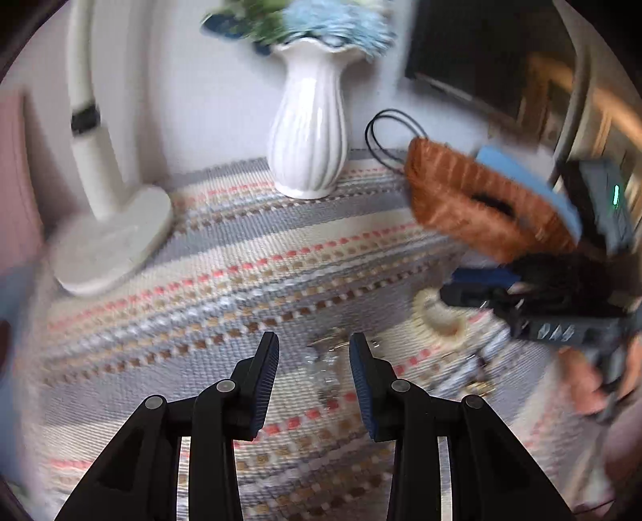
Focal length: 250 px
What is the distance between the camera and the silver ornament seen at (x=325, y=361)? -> About 15.3 cm
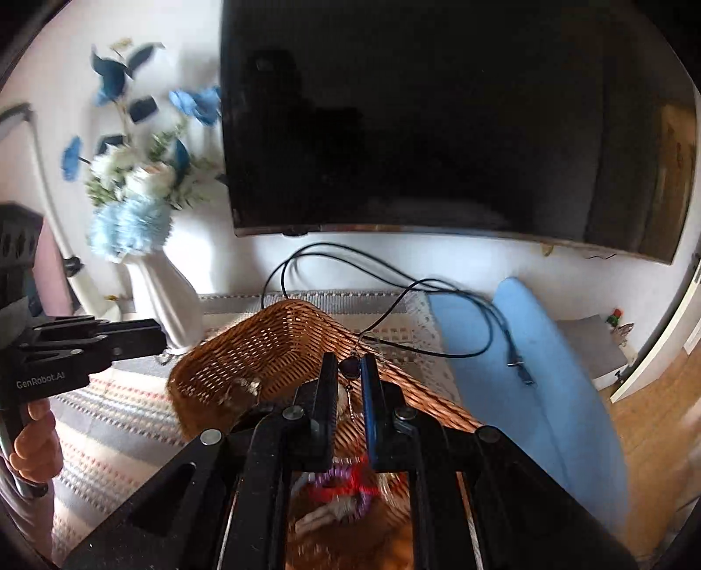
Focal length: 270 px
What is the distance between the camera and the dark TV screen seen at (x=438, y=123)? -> About 19.9 cm
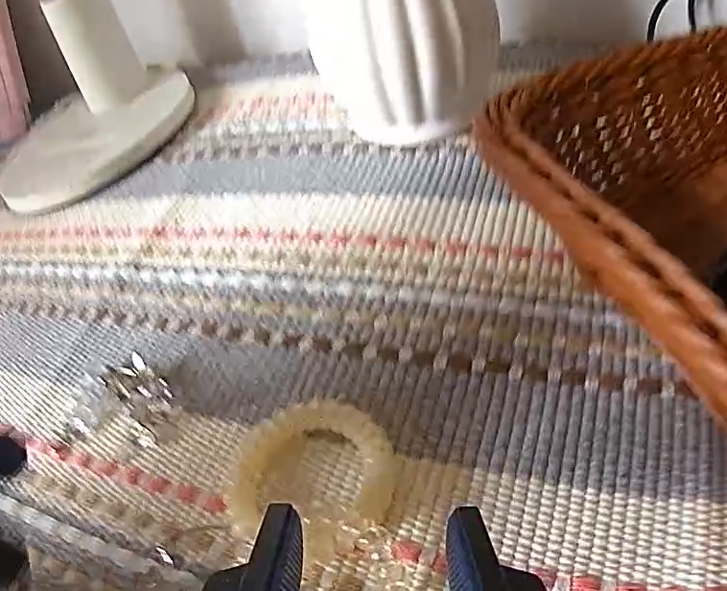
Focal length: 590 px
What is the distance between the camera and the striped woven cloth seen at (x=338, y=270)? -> About 24.4 cm
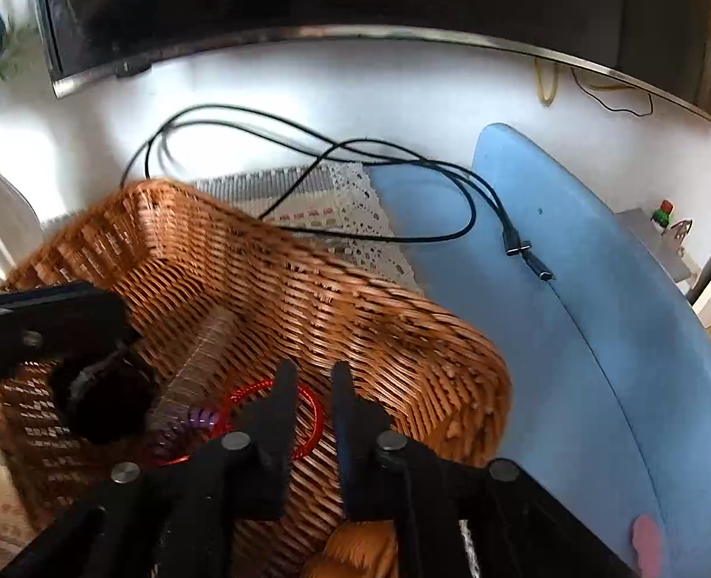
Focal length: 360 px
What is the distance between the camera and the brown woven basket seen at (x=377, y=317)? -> About 17.0 cm
